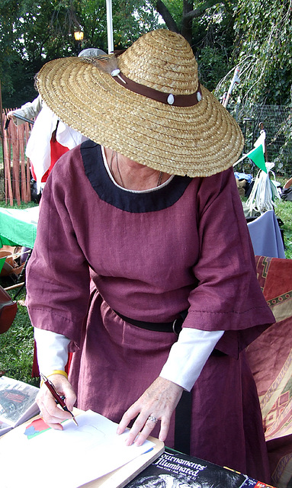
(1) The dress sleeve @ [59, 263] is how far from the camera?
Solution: 1.56 m
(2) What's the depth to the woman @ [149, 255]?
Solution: 1.48 m
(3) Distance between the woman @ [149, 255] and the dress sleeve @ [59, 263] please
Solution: 0.22 m
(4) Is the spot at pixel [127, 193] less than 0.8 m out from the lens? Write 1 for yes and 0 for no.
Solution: 0
